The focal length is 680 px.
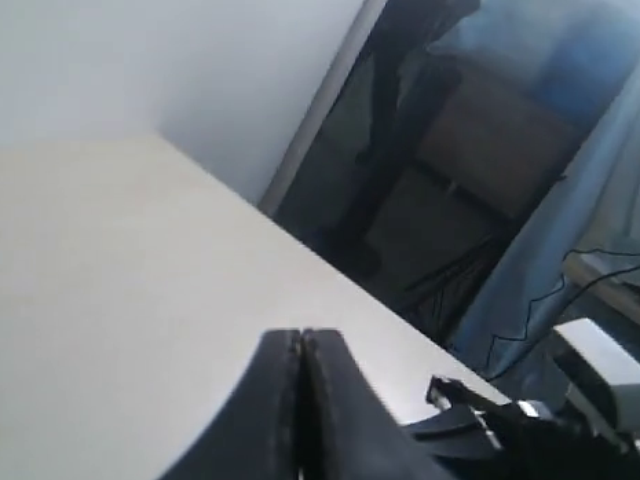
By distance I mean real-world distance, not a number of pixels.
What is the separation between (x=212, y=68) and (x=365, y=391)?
1.08 meters

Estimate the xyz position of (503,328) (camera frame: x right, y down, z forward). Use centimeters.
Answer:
(59.5, 28.5, 225.9)

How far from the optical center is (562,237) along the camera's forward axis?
7.215 ft

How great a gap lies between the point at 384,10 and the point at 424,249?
1502mm

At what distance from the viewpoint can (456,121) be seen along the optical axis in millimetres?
2650

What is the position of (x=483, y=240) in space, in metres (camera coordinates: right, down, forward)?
(0.607, -0.002, 2.545)

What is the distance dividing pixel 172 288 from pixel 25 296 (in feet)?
0.55

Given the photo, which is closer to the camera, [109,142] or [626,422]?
[626,422]

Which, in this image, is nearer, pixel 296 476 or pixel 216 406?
pixel 296 476

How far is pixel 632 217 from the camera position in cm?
209.1

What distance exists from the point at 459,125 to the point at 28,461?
2.36m

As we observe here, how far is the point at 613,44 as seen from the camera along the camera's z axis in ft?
7.41

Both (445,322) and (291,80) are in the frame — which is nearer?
(291,80)

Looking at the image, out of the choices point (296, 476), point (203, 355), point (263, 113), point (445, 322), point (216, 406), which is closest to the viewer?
point (296, 476)

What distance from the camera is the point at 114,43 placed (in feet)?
2.91

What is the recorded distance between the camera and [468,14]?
2460 mm

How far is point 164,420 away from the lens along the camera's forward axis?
0.59 meters

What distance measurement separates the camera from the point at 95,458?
52.8cm

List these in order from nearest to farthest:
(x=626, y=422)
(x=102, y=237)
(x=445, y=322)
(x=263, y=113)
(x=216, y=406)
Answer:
1. (x=626, y=422)
2. (x=216, y=406)
3. (x=102, y=237)
4. (x=263, y=113)
5. (x=445, y=322)

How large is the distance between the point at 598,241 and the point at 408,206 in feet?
2.69

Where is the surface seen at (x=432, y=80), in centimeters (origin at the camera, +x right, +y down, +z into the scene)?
(42.0, -59.4, 250.6)

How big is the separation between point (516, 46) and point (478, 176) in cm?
53.7

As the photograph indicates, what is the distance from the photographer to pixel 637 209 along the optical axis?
82.15 inches
